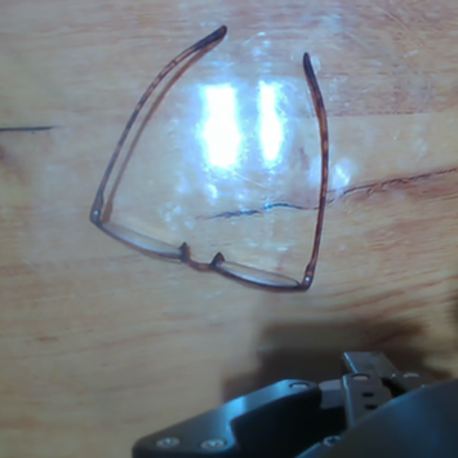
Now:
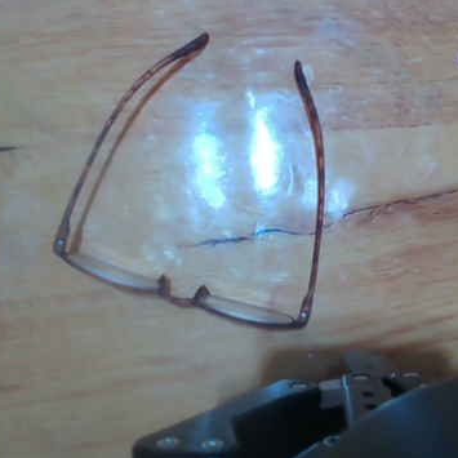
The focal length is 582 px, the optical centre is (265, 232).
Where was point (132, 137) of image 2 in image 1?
[156, 119]
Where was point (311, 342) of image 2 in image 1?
[313, 304]
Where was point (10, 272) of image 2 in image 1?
[49, 238]
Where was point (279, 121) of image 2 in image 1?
[288, 107]
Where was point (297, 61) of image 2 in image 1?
[305, 52]
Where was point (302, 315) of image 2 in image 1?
[306, 279]
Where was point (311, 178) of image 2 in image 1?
[316, 159]
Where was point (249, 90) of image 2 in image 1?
[262, 79]
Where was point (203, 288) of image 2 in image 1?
[219, 255]
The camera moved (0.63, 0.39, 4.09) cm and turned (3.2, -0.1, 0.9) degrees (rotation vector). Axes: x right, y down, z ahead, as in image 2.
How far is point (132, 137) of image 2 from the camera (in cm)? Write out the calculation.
In image 1: (156, 119)
Lens distortion: small
With the camera's turn undone = (156, 119) rotated by (-3.2, 0.1, -0.9) degrees = (157, 154)
Disparity in x = 157 - 132 = 25 px
Pixels from centre = 157 - 265 = -108 px
Depth = (focal length * move right - pixels from centre * move ahead) / disparity = (582 * 0.63 - (-108) * 4.09) / 25 = (366.66 - (-441.72)) / 25 = 808.38 / 25 = 32.3 cm
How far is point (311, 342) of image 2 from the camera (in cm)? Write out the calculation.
In image 1: (313, 304)
Lens distortion: small
With the camera's turn undone = (313, 304) rotated by (-3.2, 0.1, -0.9) degrees = (316, 336)
Disparity in y = 336 - 342 = -6 px, too small to triangulate
Estimated depth ~ 31.2 cm
